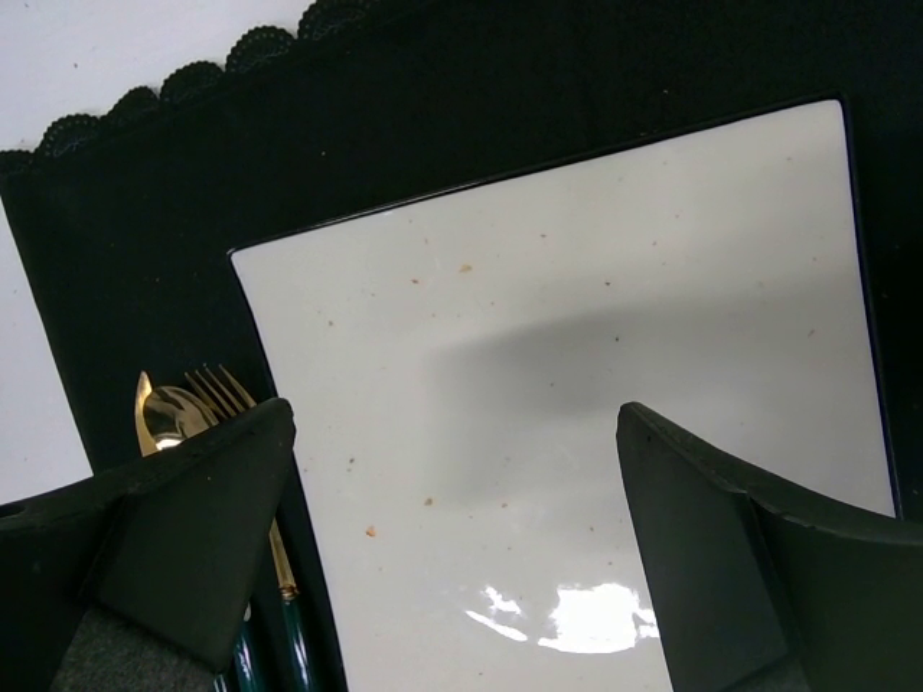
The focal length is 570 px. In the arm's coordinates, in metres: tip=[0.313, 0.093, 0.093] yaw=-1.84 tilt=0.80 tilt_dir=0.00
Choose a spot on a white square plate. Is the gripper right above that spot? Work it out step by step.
White square plate: at (459, 339)
Going straight down, the gripper lands at: (505, 376)
Offset right in the image ≈ -0.017 m
Offset up in the image ≈ 0.013 m
Image right, in the arm's axes = (cos(yaw), sin(yaw)) = (cos(-1.84), sin(-1.84)) = (-0.266, -0.964)
Image up, in the arm's axes = (-sin(yaw), cos(yaw)) = (0.964, -0.266)
Move = offset right * image right + offset up * image up = -0.017 * (-0.266, -0.964) + 0.013 * (0.964, -0.266) = (0.017, 0.013) m
Target = tip + move = (0.313, 0.093) + (0.017, 0.013) = (0.330, 0.106) m
Length of the move = sqrt(0.017^2 + 0.013^2) = 0.021 m
Lined up (within 0.02 m)? 0.021 >= 0.02, so no
